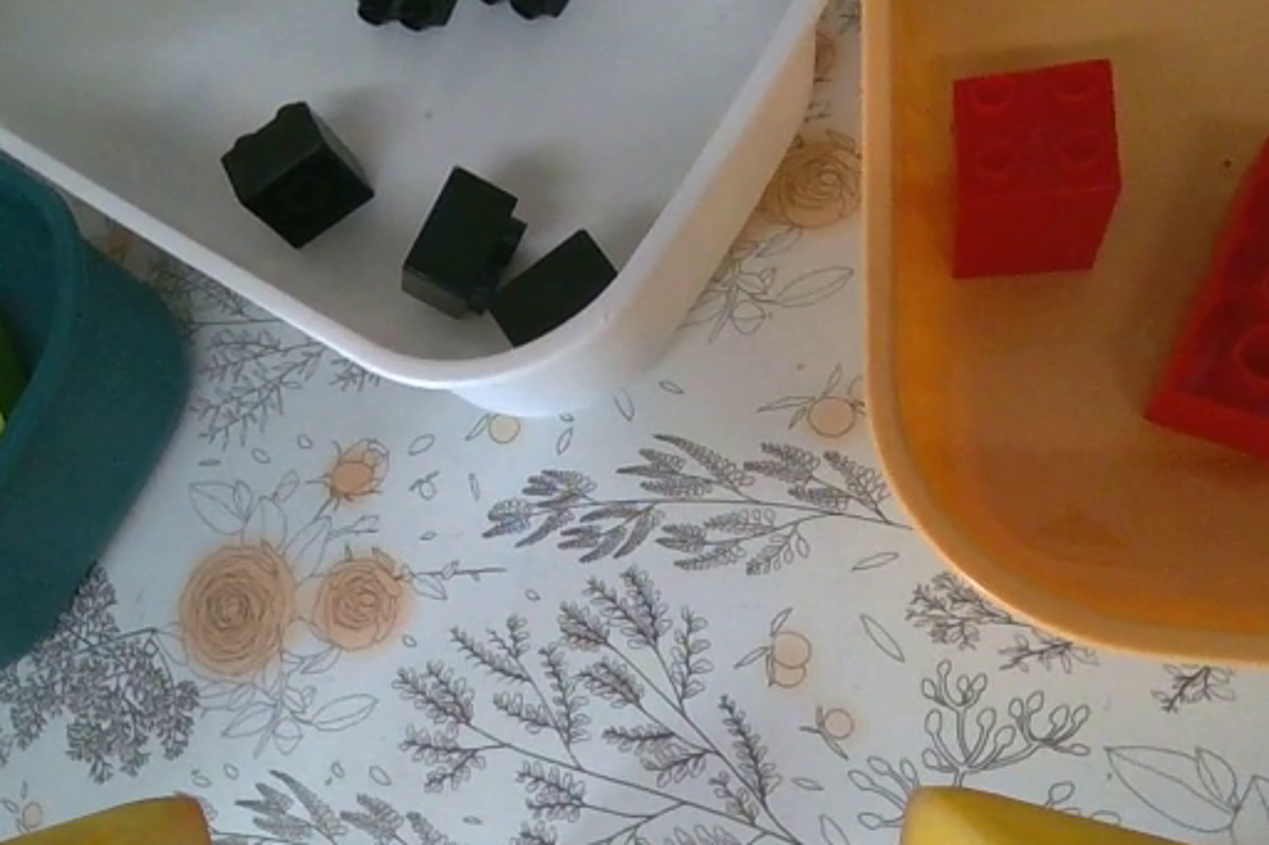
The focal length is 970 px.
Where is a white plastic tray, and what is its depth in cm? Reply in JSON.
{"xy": [154, 16], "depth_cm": 33.6}
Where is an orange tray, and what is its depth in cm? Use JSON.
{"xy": [1128, 536], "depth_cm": 21.6}
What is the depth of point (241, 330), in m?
0.315
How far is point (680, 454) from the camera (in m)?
0.258
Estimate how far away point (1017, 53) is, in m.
0.251
